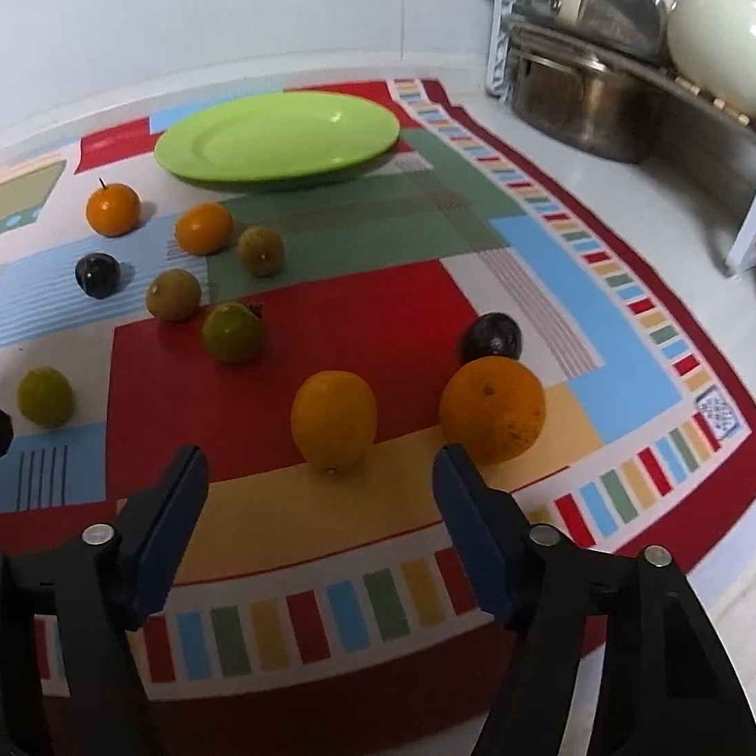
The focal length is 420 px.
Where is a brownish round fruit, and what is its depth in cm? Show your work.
Position in the image: (260, 250)
Endpoints: (260, 225), (260, 278)
Size in the image = 278 - 225 = 53 px
Real size ≈ 2.8 cm
Depth = focal length · real size / size in the image = 420 · 2.8 / 53 = 22.2 cm
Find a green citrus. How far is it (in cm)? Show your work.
Position in the image: (232, 333)
Endpoints: (201, 334), (265, 330)
Size in the image = √((265 - 201)² + (334 - 330)²) = 64 px
Real size ≈ 2.8 cm
Depth = focal length · real size / size in the image = 420 · 2.8 / 64 = 18.4 cm
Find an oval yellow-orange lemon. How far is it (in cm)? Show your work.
Position in the image: (333, 420)
Endpoints: (333, 370), (333, 472)
Size in the image = 472 - 370 = 102 px
Real size ≈ 3.6 cm
Depth = focal length · real size / size in the image = 420 · 3.6 / 102 = 14.8 cm
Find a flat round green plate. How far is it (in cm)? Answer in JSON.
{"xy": [277, 143], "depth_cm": 34.8}
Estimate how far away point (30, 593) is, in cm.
5.5
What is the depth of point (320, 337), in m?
0.20
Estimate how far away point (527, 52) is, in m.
0.35
